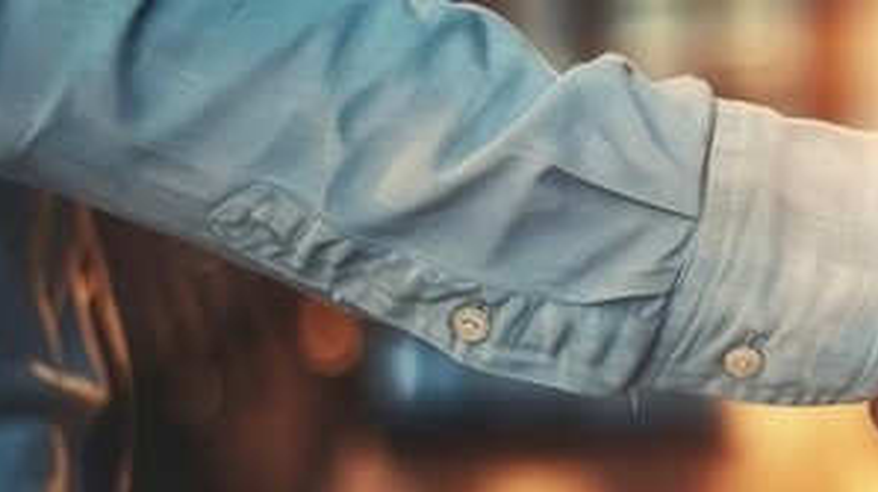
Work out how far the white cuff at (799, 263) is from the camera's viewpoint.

1.41 m

